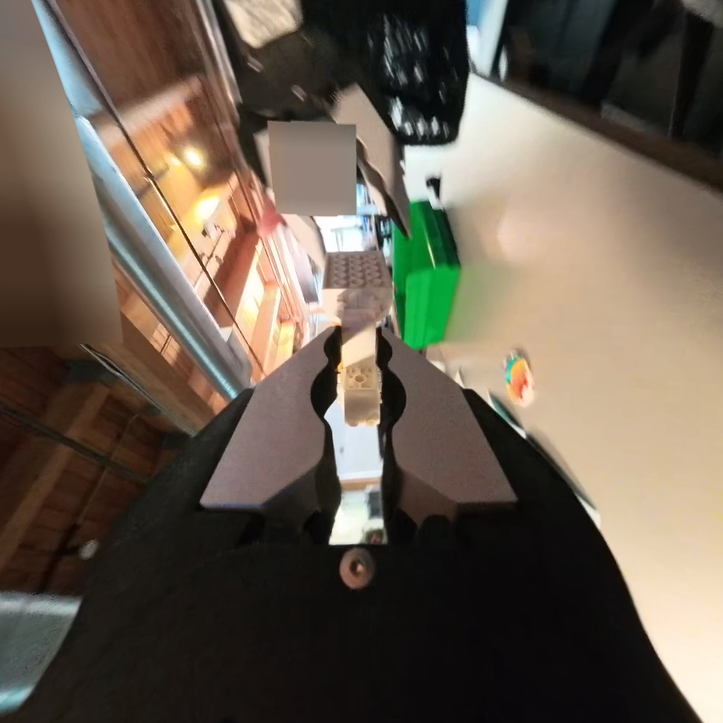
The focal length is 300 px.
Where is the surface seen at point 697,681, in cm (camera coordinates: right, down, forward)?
(21.0, 20.0, 18.9)

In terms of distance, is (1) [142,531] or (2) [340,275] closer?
(1) [142,531]

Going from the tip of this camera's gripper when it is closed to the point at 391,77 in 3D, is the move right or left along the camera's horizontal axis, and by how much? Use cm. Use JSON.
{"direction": "right", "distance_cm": 2.4}

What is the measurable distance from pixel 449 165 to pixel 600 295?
0.46 meters

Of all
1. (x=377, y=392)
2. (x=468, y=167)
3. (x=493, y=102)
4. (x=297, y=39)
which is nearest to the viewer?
(x=377, y=392)

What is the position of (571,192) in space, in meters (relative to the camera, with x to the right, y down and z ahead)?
(0.176, -0.141, 0.254)

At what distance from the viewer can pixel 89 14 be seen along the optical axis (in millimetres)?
2995

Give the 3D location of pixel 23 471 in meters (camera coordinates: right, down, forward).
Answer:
(-2.187, 0.710, 1.961)

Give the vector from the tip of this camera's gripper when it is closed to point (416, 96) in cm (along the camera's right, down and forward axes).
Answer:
(4.6, -21.0, 10.6)

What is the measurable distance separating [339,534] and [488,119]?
475.5 cm

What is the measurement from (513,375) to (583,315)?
147mm

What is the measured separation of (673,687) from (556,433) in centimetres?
31.6

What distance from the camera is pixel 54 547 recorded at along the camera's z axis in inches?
88.64

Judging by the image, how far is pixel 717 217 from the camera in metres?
0.15

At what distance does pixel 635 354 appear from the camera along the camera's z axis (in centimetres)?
20.9

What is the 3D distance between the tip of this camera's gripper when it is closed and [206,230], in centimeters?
477.7

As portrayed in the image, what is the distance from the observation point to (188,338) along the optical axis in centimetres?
288.0

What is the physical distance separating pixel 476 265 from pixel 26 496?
2.82 metres

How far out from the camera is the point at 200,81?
4.45 meters

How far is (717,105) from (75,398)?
3.57 meters

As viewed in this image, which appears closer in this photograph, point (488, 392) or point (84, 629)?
point (84, 629)

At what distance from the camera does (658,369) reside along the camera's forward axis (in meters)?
0.19

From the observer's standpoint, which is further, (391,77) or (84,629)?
(391,77)

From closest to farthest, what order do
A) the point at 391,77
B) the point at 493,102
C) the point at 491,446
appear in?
the point at 491,446
the point at 391,77
the point at 493,102

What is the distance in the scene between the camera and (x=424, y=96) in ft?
0.85

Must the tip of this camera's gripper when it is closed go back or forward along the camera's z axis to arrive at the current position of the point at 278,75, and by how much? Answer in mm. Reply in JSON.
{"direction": "forward", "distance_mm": 47}

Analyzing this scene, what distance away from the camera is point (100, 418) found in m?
2.70
